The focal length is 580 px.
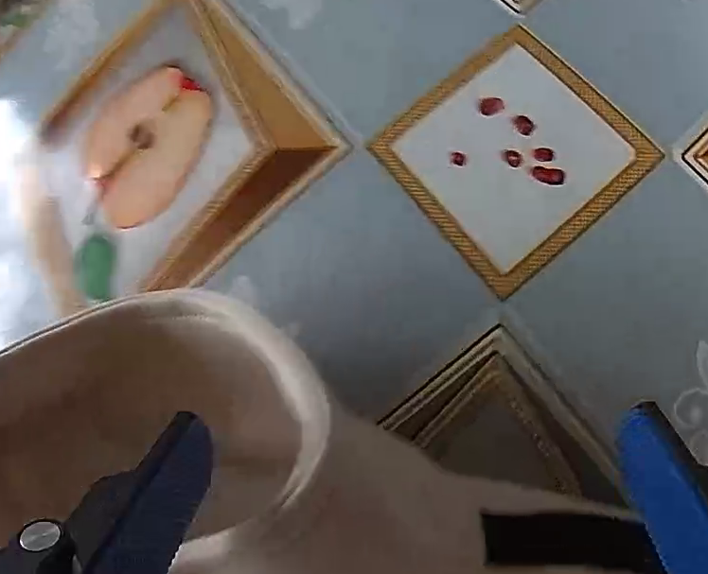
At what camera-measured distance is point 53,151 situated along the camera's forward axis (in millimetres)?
240

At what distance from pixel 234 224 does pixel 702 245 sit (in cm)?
15.0

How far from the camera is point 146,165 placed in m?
0.217

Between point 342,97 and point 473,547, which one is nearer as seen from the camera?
point 473,547

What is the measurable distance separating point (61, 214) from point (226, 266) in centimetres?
9.4

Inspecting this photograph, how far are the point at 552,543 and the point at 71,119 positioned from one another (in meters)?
0.255

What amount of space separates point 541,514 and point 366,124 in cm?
13.2

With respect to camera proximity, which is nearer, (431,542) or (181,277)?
(431,542)

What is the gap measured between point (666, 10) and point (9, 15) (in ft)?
1.176

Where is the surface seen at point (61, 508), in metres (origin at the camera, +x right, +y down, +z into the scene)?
(-0.094, 0.070, 0.159)

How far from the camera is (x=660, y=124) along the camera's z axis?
0.508ft

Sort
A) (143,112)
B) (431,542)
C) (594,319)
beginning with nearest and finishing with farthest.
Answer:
(431,542), (594,319), (143,112)

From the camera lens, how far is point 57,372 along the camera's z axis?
0.161 metres

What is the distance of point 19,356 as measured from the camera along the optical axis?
155 millimetres

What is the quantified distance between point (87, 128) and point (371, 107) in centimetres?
13.4

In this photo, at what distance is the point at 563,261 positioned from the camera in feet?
0.520

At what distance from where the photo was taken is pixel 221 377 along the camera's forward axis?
6.09 inches

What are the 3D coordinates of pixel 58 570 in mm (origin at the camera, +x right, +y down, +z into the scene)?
(-42, 40, 67)

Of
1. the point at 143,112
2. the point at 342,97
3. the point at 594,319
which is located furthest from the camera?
the point at 143,112

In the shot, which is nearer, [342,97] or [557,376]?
[557,376]

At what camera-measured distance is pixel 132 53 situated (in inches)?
9.26

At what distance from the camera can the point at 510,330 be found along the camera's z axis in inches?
6.30

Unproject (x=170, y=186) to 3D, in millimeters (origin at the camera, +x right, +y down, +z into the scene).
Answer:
(-70, -37, 210)
